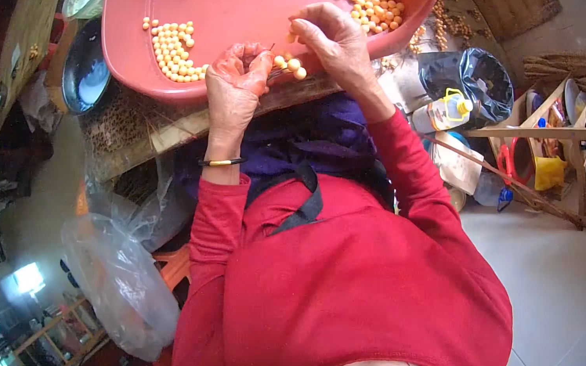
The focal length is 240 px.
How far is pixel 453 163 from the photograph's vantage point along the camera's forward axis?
0.614m

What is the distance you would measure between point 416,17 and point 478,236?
585 millimetres

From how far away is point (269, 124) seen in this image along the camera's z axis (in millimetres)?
429

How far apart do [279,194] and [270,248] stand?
0.335ft

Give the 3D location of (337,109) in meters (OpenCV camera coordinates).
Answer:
(0.074, -0.124, 0.387)

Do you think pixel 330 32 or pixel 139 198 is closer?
pixel 330 32

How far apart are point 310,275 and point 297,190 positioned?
0.150 meters

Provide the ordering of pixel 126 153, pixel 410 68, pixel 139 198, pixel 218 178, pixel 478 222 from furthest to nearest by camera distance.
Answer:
pixel 410 68, pixel 139 198, pixel 478 222, pixel 126 153, pixel 218 178

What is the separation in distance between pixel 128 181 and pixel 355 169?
0.684 metres

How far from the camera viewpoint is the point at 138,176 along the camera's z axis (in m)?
0.668

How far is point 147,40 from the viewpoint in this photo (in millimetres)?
301

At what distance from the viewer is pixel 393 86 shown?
762mm

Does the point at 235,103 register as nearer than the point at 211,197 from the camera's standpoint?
Yes

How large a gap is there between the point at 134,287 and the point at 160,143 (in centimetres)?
46.5

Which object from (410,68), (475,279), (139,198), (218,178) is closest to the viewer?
(475,279)

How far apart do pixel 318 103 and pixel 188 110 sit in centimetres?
21.8

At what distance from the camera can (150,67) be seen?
1.002ft

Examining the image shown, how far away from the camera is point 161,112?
34.8 cm

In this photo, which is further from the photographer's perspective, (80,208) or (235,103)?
(80,208)

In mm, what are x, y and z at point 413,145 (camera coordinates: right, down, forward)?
(163, -50, 293)

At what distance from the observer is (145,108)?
0.343 m

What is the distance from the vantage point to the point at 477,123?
554mm

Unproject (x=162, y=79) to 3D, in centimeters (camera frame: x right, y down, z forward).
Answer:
(-20.8, -16.3, 31.8)
